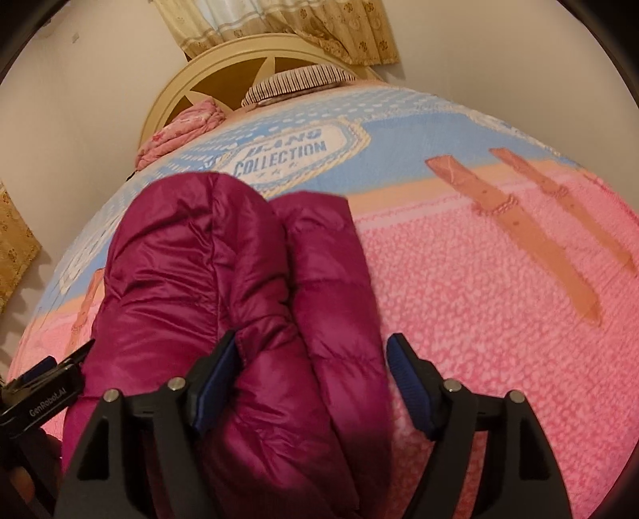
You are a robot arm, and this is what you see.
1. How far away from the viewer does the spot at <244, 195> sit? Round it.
15 cm
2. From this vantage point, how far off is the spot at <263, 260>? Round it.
12 cm
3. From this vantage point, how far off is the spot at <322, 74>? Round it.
102 cm
